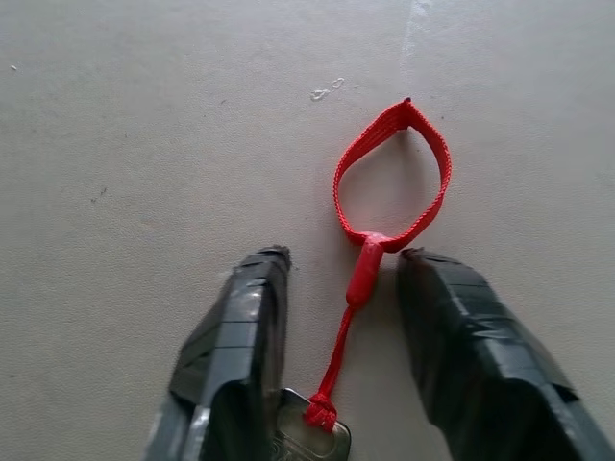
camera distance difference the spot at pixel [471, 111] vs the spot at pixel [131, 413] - 1.3 in.
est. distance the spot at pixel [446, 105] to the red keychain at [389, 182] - 1.4 in.
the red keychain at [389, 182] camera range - 4.5 in.
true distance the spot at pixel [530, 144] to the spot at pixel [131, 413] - 5.4 in.
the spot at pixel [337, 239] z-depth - 4.3 in.
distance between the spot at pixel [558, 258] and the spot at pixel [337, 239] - 2.5 in.
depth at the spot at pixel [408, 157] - 4.7 in.
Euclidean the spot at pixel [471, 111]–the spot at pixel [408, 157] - 1.1 in.
